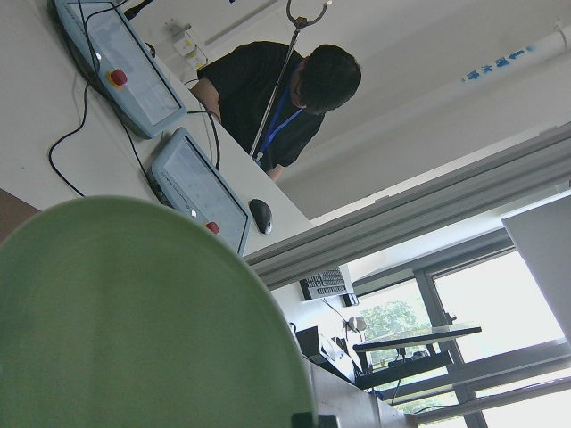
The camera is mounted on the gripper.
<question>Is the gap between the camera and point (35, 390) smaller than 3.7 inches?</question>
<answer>no</answer>
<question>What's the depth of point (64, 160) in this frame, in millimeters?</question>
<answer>Roughly 640 millimeters from the viewpoint.</answer>
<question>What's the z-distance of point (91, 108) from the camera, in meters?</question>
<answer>Estimated at 0.742 meters.</answer>
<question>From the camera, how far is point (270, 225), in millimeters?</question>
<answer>It's roughly 1213 millimeters from the lens.</answer>
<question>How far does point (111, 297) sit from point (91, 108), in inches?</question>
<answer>About 25.3 inches, straight-line.</answer>
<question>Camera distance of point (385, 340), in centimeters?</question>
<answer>Point (385, 340) sits about 110.6 centimeters away.</answer>
